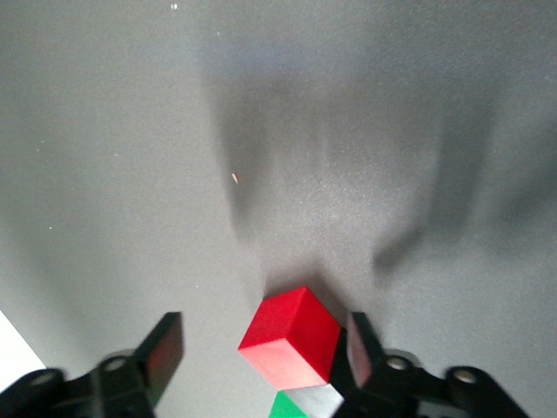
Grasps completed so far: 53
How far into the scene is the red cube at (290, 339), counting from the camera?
about 5.9 inches
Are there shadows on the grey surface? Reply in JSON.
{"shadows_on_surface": true}
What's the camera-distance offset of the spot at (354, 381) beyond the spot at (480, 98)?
about 2.3 inches
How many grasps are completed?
53 grasps
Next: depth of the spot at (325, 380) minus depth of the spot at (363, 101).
about 1.4 inches
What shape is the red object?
The red object is shaped like a cube.
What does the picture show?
A black two-fingered gripper is over a grey surface, with a red block and part of a green object near its fingers.
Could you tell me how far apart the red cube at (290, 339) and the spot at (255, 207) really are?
about 2.4 inches
